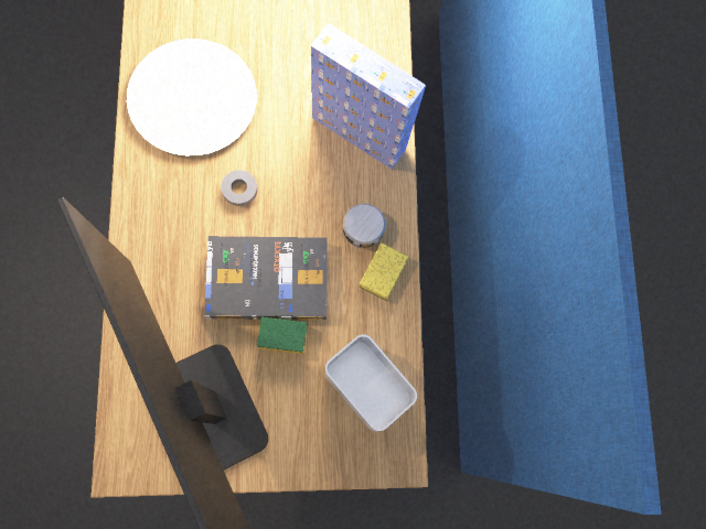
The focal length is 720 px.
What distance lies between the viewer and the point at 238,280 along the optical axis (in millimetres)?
1385

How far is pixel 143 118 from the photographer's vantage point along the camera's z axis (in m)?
1.48

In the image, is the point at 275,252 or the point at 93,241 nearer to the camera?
the point at 93,241

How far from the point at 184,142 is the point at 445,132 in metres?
1.06

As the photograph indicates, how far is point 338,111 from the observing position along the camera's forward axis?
1402 mm

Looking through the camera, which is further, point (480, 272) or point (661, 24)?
point (661, 24)

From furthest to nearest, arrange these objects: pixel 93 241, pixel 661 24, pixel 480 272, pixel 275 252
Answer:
pixel 661 24 → pixel 480 272 → pixel 275 252 → pixel 93 241

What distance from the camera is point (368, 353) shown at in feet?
4.58

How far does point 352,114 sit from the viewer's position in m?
1.37

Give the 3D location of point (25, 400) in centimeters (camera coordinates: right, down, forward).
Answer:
(-91.7, 38.3, 205.0)

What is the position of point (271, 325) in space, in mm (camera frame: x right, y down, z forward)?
(-153, 116, 1366)

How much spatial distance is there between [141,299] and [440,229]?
4.014 ft

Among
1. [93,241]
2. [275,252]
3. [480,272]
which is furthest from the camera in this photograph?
[480,272]

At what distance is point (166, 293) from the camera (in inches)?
55.41

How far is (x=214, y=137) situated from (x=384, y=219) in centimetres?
38.8

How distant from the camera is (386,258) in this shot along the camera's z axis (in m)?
1.42

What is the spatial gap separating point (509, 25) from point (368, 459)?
0.95m

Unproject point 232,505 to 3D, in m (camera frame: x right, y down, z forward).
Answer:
(-0.185, 0.371, 1.110)

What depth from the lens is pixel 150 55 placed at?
4.945 ft

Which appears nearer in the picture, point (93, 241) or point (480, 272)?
point (93, 241)

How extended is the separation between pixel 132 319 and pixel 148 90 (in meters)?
0.66

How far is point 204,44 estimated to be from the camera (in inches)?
59.87

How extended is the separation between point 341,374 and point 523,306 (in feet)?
1.27
